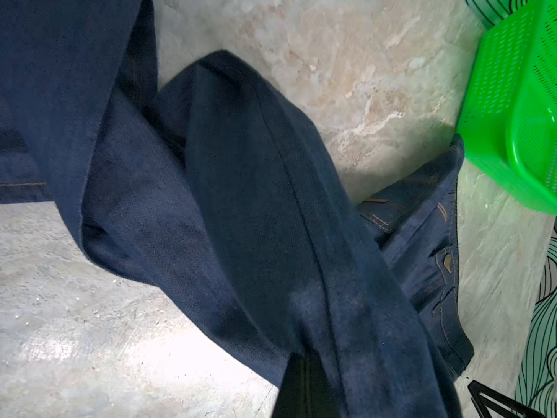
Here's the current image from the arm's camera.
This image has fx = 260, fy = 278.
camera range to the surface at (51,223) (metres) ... 0.210
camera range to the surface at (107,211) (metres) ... 0.192
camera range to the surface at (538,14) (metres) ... 0.292
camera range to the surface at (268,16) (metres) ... 0.260
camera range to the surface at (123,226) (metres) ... 0.197
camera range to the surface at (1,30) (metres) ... 0.163
